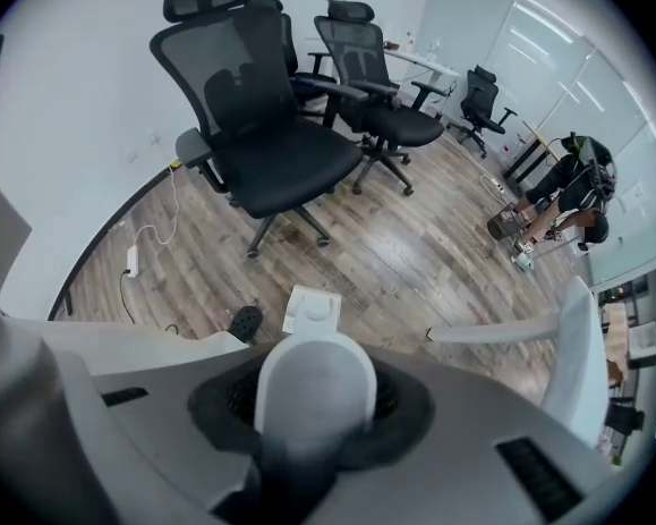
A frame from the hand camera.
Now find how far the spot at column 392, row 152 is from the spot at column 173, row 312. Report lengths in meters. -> ~1.776 m
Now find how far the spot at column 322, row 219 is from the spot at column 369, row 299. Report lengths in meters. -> ~0.525 m
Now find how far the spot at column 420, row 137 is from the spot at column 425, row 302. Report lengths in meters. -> ~0.867 m
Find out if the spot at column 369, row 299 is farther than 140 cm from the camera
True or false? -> false
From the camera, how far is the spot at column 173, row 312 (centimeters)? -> ~71.5 cm
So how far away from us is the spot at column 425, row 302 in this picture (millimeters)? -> ~882 mm
